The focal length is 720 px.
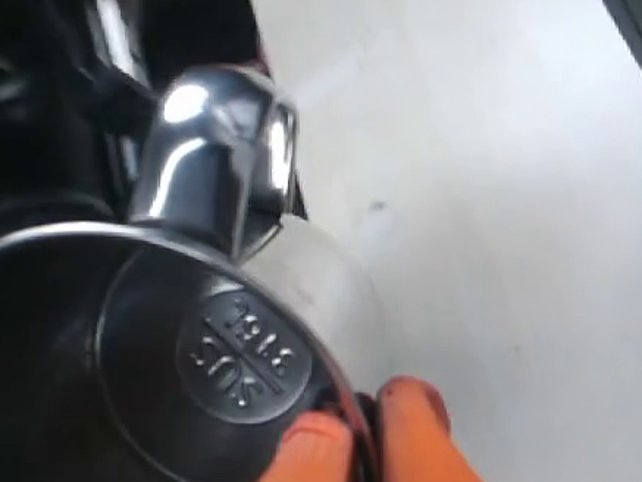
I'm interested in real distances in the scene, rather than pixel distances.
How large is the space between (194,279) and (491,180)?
0.796ft

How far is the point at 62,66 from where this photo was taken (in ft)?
0.753

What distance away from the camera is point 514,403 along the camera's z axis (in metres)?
0.323

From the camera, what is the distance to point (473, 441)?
1.086 feet

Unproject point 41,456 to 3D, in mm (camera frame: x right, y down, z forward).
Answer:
(-55, 43, 149)

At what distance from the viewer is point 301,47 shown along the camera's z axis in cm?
47.5

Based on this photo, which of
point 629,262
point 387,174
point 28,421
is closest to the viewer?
point 28,421

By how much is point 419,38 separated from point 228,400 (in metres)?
0.310

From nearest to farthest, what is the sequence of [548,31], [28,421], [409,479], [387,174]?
1. [409,479]
2. [28,421]
3. [548,31]
4. [387,174]

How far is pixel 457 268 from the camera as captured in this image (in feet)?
1.176

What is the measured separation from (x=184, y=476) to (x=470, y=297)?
21.9 cm

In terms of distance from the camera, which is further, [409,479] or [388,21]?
[388,21]

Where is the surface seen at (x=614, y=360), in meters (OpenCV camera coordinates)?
(0.124, 0.051, 0.299)

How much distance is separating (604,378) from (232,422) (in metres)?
0.203

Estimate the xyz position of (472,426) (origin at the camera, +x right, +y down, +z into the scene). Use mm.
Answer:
(70, 87, 333)

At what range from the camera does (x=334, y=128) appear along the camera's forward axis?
0.436 metres

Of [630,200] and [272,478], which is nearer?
[272,478]

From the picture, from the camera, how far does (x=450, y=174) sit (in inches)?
14.79

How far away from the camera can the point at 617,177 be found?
1.044 ft

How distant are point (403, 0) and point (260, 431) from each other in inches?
13.28

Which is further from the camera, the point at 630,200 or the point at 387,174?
the point at 387,174

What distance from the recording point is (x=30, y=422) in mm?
147

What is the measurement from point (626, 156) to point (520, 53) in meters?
0.084
